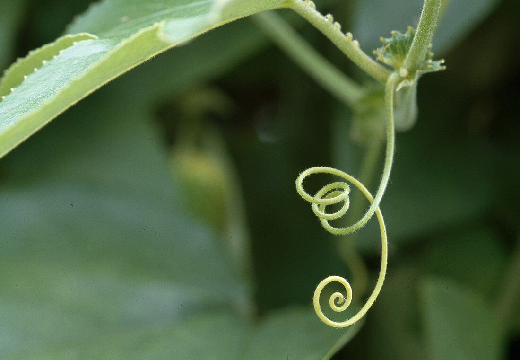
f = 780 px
Query: The double loop of tendril near [342, 197] — how wide is it in reality? A rough figure will do. Reply in plain English.
Result: Measured across, the double loop of tendril near [342, 197] comes to 2 cm.
Query: I'd like the real length of the double loop of tendril near [342, 197], please. A rough figure will do. Reply in plain English.
Result: The actual length of the double loop of tendril near [342, 197] is close to 6 cm.
Query: What's the depth to the double loop of tendril near [342, 197]? A rough figure will do. Reply in plain English.
Result: From the look of it, the double loop of tendril near [342, 197] is 20 cm from the camera.
